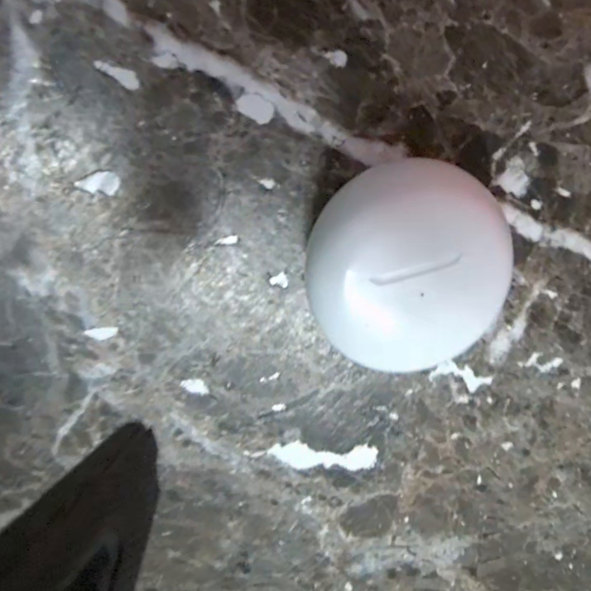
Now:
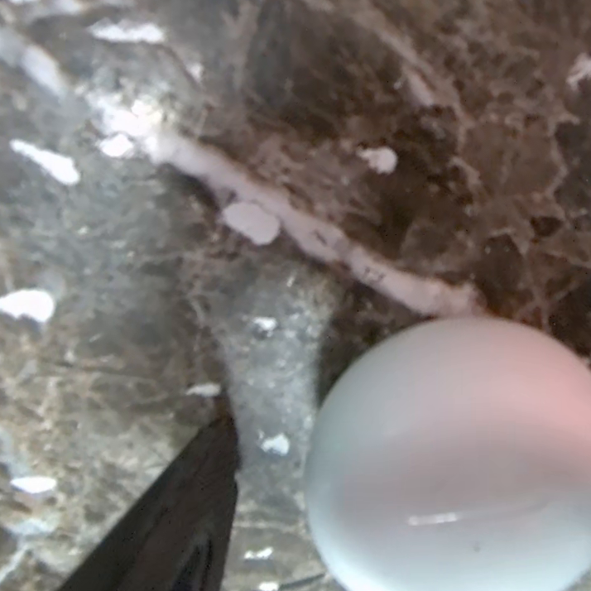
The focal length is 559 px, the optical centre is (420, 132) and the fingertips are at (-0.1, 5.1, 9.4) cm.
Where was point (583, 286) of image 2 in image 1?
[475, 139]
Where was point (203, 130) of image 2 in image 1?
[221, 45]
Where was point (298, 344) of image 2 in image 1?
[290, 198]
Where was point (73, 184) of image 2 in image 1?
[134, 90]
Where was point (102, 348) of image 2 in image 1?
[153, 213]
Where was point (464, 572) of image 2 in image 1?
[417, 313]
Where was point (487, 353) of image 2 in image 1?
[416, 172]
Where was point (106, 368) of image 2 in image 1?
[156, 229]
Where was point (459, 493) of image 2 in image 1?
[407, 256]
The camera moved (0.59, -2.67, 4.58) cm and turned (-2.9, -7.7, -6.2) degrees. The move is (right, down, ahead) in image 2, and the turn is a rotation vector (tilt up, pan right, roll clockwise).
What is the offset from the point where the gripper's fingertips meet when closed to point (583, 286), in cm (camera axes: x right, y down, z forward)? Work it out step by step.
In image 1: (475, 139)
Lens distortion: small
With the camera's turn undone = (475, 139) rotated by (2.9, 7.7, 6.2) degrees = (553, 121)
Parallax in y = 121 - 286 = -165 px
Pixels from centre = 121 - 132 = -11 px
Depth = (focal length * move down - pixels from centre * move ahead) / parallax = (559 * (-2.67) - (-11) * 4.58) / (-165) = (-1492.53 - (-50.38)) / (-165) = -1442.15 / (-165) = 8.7 cm
Right of the camera = (x - centre x) * depth / focal length = (583 - 420) * 8.7 / 559 = 2.5 cm
Down from the camera = (y - centre y) * depth / focal length = (286 - 132) * 8.7 / 559 = 2.4 cm
From the fingertips = (right, down, depth) - fingertips = (2.5, 2.4, 8.7) - (-0.1, 5.1, 9.4) = (2.6, -2.7, -0.7) cm
Would the fingertips close on that exact spot? no
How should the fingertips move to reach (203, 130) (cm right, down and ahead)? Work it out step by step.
In image 1: (221, 45)
Lens distortion: small
With the camera's turn undone = (221, 45) rotated by (2.9, 7.7, 6.2) degrees = (312, 3)
Parallax in y = 3 - 130 = -127 px
Pixels from centre = 3 - 132 = -129 px
Depth = (focal length * move down - pixels from centre * move ahead) / parallax = (559 * (-2.67) - (-129) * 4.58) / (-127) = (-1492.53 - (-590.82)) / (-127) = -901.71 / (-127) = 7.1 cm
Right of the camera = (x - centre x) * depth / focal length = (203 - 420) * 7.1 / 559 = -2.8 cm
Down from the camera = (y - centre y) * depth / focal length = (130 - 132) * 7.1 / 559 = 0.0 cm
From the fingertips = (right, down, depth) - fingertips = (-2.8, 0.0, 7.1) - (-0.1, 5.1, 9.4) = (-2.7, -5.1, -2.3) cm
Would the fingertips close on that exact spot? no
